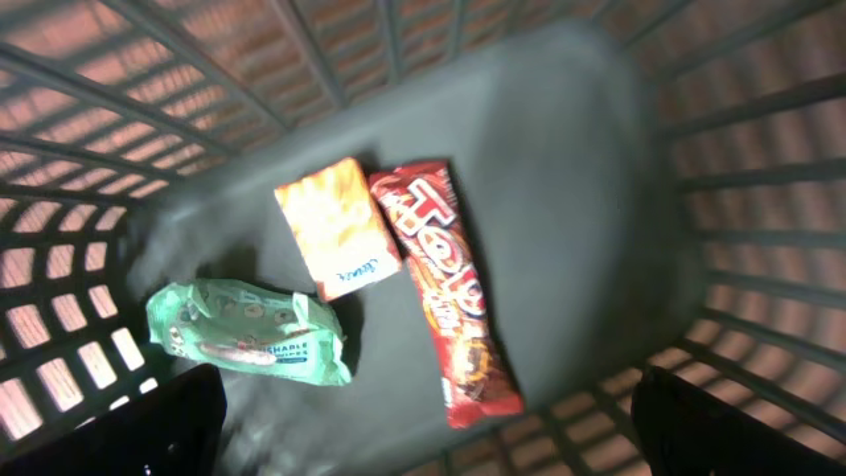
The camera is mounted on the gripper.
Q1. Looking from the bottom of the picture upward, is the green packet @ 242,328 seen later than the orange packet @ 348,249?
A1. no

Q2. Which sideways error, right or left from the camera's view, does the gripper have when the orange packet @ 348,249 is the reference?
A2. right

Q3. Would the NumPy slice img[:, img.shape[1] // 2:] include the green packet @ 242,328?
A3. no

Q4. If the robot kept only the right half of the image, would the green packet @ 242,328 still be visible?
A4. no

